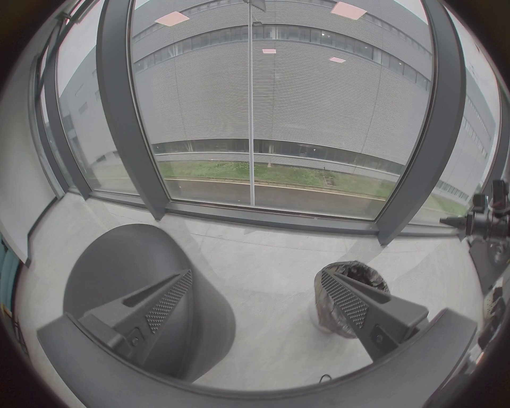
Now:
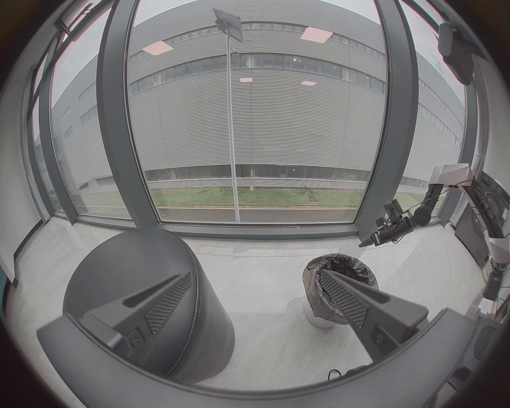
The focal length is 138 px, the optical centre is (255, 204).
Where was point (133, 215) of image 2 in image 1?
[142, 194]
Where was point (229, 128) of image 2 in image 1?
[249, 101]
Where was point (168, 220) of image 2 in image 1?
[179, 199]
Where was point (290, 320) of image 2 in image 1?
[294, 319]
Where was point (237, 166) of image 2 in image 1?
[256, 141]
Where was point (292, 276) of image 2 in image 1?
[302, 272]
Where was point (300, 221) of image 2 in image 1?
[318, 212]
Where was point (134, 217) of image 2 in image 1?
[143, 196]
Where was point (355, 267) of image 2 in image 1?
[372, 279]
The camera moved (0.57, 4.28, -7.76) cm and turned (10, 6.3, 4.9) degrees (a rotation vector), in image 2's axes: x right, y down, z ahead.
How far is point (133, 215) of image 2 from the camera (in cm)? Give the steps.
In image 1: (142, 194)
Lens distortion: too large to triangulate
Depth by eye ≈ 66.3 cm
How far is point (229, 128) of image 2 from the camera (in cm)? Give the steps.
In image 1: (249, 101)
Lens distortion: too large to triangulate
Depth by eye ≈ 59.3 cm
